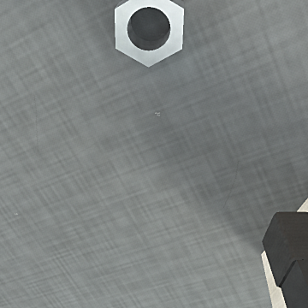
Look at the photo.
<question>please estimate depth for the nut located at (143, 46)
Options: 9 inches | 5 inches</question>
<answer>5 inches</answer>
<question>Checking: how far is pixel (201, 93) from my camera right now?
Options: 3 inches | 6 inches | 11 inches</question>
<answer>6 inches</answer>
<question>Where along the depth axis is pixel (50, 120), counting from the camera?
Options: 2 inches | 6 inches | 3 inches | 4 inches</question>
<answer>6 inches</answer>
